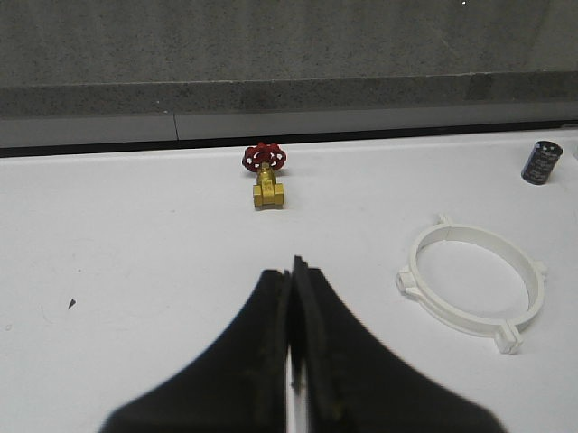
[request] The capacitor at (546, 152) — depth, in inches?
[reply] Approximately 20.1 inches
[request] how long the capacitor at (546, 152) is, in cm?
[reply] Approximately 5.1 centimeters
